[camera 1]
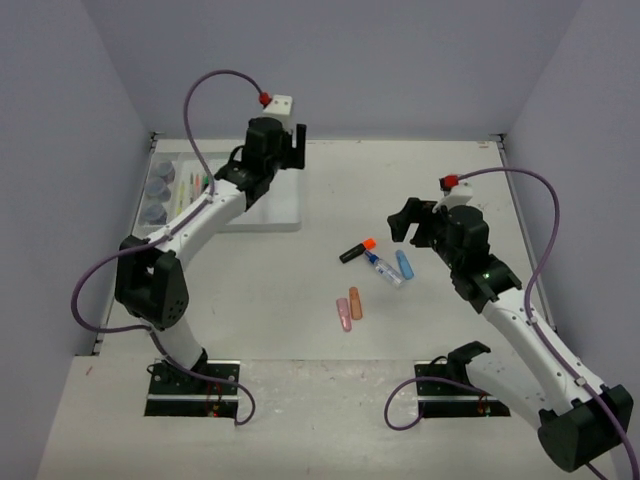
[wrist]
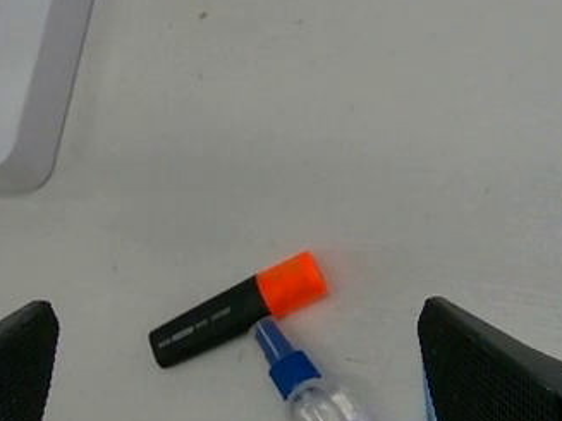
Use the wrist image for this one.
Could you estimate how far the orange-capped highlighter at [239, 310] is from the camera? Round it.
0.37 meters.
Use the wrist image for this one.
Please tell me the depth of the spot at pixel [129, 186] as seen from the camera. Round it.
0.43 meters.
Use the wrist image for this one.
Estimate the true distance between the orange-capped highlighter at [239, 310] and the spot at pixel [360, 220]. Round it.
0.08 meters.
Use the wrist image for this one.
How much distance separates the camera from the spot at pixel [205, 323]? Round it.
0.37 meters.
